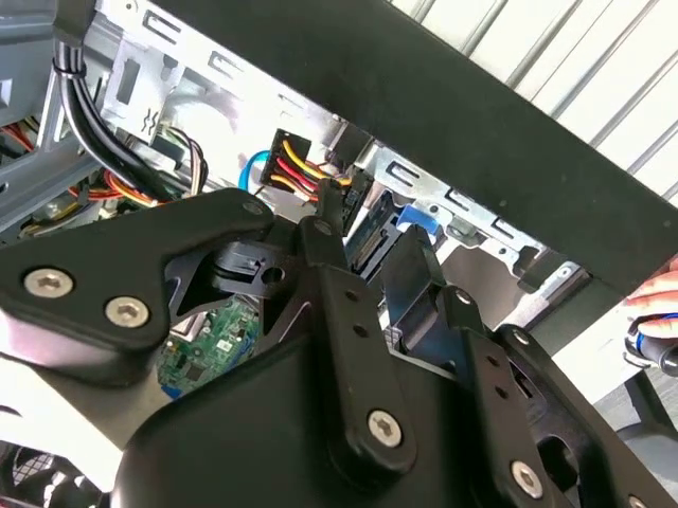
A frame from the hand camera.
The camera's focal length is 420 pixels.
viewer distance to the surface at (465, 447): 0.078 meters
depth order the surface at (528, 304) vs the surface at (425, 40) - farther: the surface at (528, 304)
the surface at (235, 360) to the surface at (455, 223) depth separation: 0.237 meters
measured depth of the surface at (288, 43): 0.126 meters
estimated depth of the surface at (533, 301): 0.176 meters
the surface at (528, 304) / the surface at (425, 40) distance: 0.115 meters
